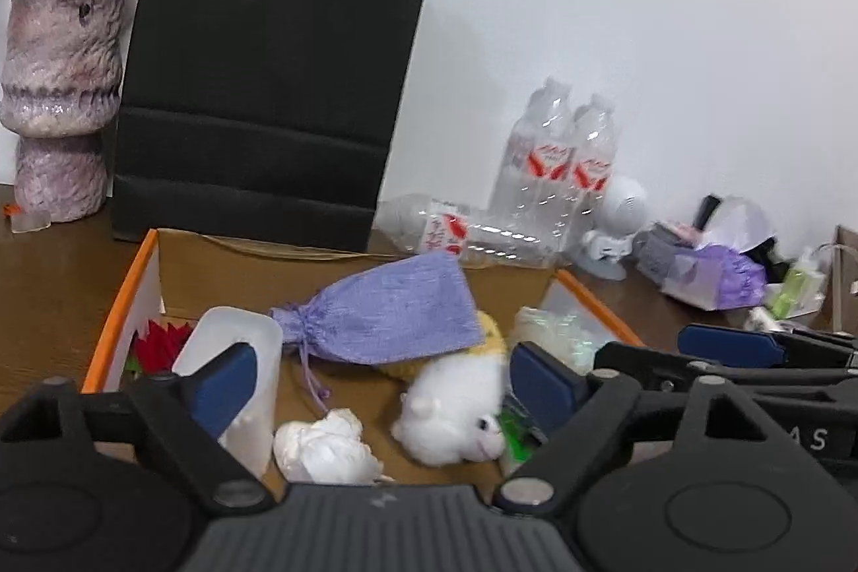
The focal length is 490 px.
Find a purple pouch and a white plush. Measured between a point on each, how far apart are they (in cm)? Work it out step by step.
Purple pouch: pixel (412, 306), depth ≈ 32.5 cm
White plush: pixel (453, 402), depth ≈ 26.8 cm
Offset across the image ≈ 5.1 cm
Depth offset = 32.5 - 26.8 = 5.7 cm
Straight-line distance = sqrt(offset across the image^2 + depth offset^2) = sqrt(5.1^2 + 5.7^2) = 7.6 cm
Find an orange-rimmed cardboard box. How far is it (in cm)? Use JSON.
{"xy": [181, 274], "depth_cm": 33.3}
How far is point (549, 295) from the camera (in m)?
0.417
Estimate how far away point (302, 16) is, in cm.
40.1
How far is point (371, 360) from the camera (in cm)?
29.7
